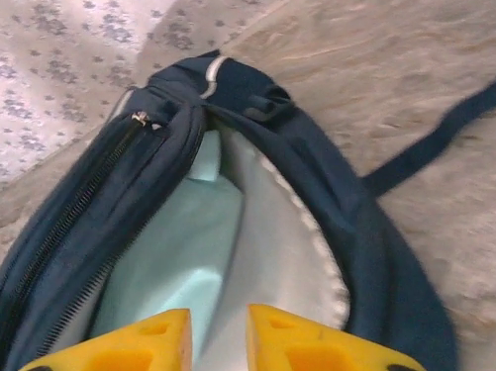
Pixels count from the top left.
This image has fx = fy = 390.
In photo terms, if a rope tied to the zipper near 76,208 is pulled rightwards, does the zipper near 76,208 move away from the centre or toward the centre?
toward the centre

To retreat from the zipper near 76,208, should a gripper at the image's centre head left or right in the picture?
right

